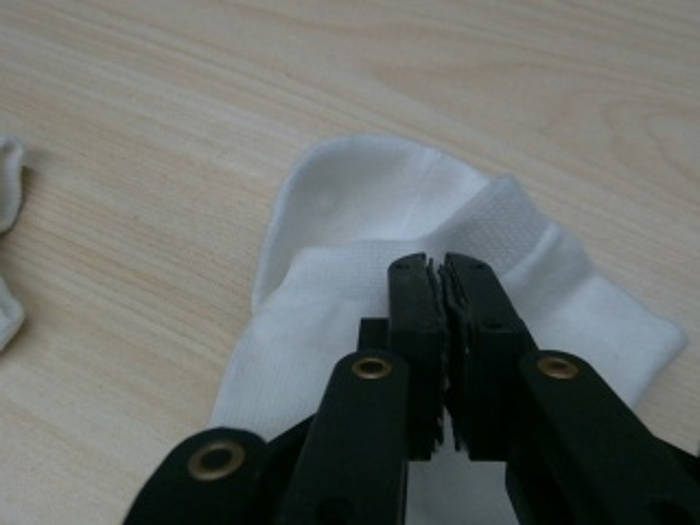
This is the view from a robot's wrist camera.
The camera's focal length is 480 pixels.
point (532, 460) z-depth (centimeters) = 6.3
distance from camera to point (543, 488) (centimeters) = 6.1
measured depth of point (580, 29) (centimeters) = 15.8
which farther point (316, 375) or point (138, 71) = point (138, 71)
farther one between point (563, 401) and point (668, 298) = point (668, 298)
